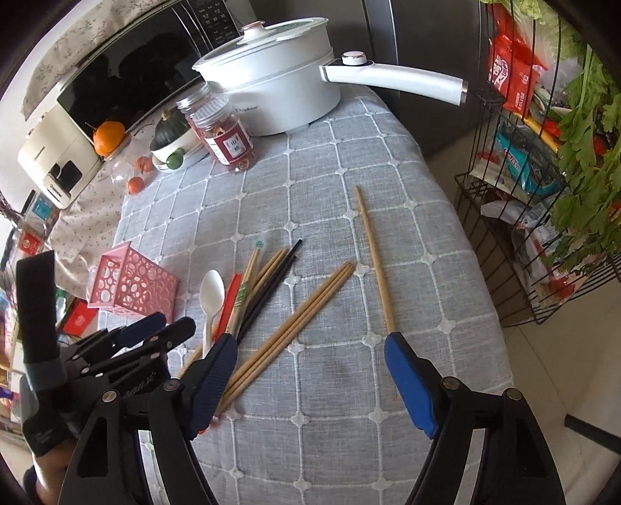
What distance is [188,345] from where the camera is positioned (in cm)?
24.6

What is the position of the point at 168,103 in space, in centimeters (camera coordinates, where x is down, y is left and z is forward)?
(-43.4, 36.7, 41.0)

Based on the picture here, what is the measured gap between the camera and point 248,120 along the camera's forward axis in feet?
1.033

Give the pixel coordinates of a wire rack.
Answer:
(543,194)

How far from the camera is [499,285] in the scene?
1.102ft

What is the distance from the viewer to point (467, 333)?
179 mm

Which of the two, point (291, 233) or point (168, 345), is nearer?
point (168, 345)

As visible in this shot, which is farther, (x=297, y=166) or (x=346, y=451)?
(x=297, y=166)

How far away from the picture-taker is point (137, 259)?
0.220 metres

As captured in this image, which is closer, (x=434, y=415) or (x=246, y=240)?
(x=434, y=415)

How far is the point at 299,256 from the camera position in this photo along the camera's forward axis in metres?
0.259

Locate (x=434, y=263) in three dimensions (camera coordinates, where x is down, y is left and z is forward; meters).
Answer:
(-0.009, -0.120, 0.216)

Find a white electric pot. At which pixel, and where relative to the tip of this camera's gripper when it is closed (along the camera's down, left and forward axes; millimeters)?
(271, 86), offset (-298, 58, 127)

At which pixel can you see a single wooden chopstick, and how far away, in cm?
(375,256), 23.1 cm

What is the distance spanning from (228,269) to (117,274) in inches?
6.38

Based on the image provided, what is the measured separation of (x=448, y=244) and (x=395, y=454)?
0.683ft

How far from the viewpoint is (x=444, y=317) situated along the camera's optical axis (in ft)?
0.628

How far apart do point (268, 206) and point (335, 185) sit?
90 millimetres

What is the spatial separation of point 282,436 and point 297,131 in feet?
1.383

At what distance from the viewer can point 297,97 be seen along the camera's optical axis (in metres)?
0.286
